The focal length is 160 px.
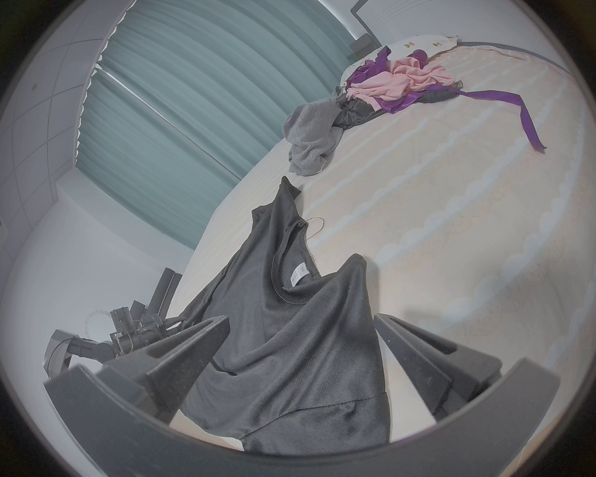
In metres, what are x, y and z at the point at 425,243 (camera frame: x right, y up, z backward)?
(0.116, -0.004, -0.122)

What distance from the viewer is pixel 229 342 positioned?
22.9 centimetres

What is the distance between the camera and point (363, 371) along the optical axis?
0.324 feet

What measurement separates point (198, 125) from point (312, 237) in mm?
1710

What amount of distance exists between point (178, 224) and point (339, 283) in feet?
8.374

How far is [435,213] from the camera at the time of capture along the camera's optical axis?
125 millimetres

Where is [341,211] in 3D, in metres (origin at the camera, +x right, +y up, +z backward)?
(0.063, 0.040, -0.223)

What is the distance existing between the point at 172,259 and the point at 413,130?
2878mm

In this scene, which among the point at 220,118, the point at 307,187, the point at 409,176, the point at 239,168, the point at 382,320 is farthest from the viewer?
the point at 239,168

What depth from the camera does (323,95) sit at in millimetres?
1080

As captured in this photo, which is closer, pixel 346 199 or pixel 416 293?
pixel 416 293

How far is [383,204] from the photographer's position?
0.178 meters

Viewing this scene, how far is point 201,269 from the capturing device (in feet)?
2.035

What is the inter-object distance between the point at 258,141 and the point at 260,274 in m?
1.488

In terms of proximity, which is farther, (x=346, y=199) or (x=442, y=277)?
(x=346, y=199)

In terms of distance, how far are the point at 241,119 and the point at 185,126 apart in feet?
1.888

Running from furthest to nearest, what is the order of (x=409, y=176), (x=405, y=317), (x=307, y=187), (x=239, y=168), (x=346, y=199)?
1. (x=239, y=168)
2. (x=307, y=187)
3. (x=346, y=199)
4. (x=409, y=176)
5. (x=405, y=317)

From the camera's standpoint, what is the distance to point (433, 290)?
0.099 metres

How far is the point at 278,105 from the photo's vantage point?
113.7 centimetres

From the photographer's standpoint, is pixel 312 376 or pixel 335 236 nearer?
pixel 312 376

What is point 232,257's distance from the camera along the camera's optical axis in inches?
15.93

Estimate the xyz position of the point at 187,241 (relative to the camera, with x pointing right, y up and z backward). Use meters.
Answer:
(-1.747, -0.045, -2.237)

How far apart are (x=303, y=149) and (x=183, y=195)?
78.26 inches
